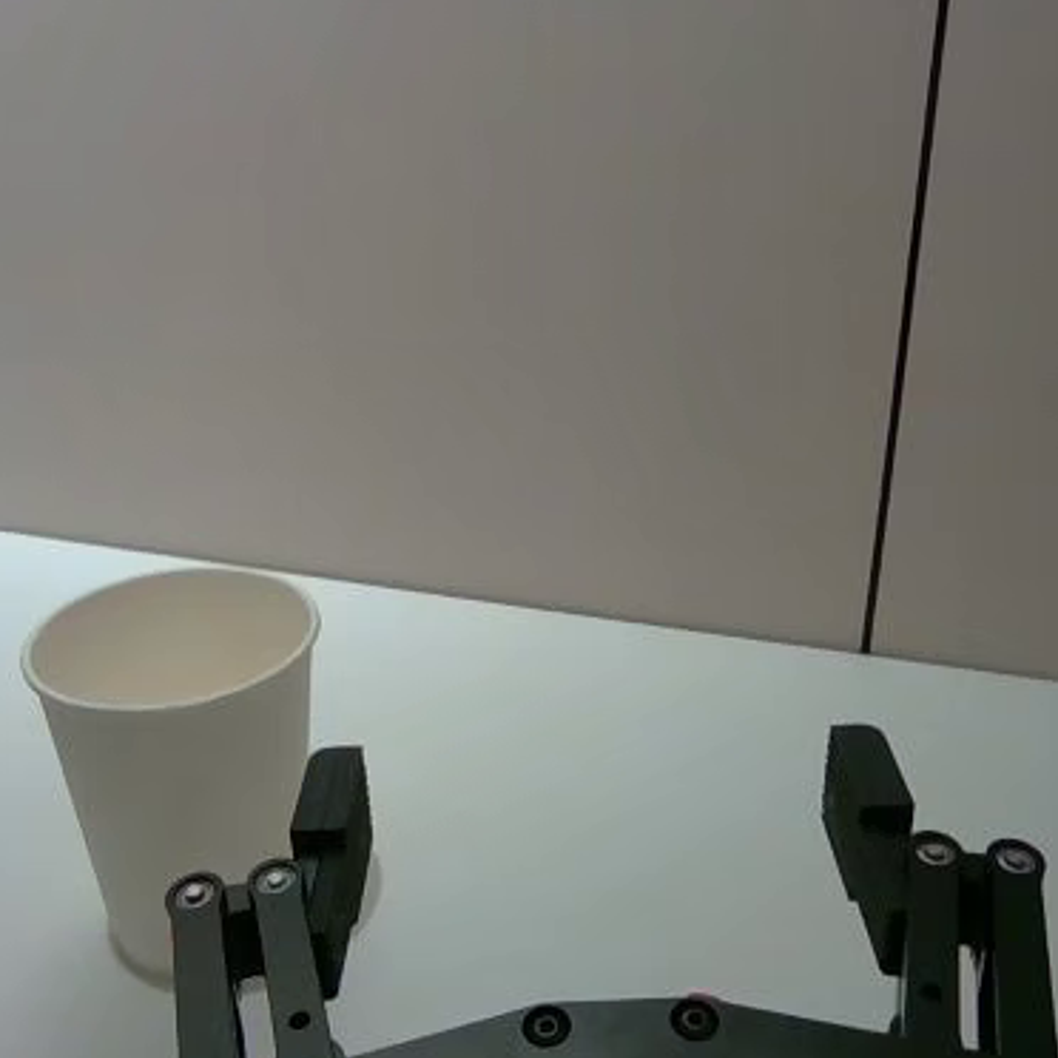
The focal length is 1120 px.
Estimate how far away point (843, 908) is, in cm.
41.3
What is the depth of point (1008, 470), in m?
0.513
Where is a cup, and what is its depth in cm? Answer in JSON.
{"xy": [166, 681], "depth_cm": 39.2}
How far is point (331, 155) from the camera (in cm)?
53.8
